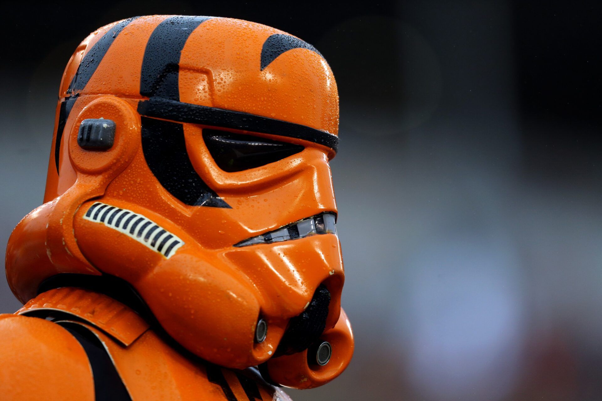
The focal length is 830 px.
Relative to the helmet eye lens at pixel (245, 150), point (339, 339) is further back by 4.0 in.
The camera is separated from the helmet brow band by 25.8 in.
The orange helmet sits 25.5 in from the camera.
